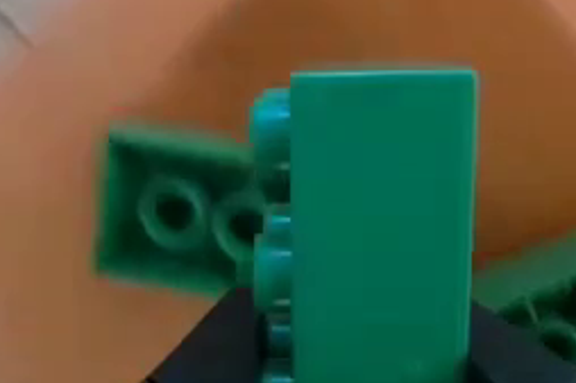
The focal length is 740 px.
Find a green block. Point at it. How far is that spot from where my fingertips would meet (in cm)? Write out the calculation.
Where the fingertips would meet: at (338, 316), depth: about 10.9 cm
Green block: at (180, 214), depth: about 15.6 cm
Forward = object depth - fingertip depth = 15.6 - 10.9 = 4.7 cm
Right of the fingertips: about -2.9 cm
Down from the fingertips: about -1.4 cm
Total distance = sqrt(forward^2 + right^2 + down^2) = sqrt(4.7^2 + (-2.9)^2 + (-1.4)^2) = 5.7 cm
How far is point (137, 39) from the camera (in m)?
0.170
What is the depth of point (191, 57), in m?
0.169
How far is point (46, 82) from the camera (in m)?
0.174
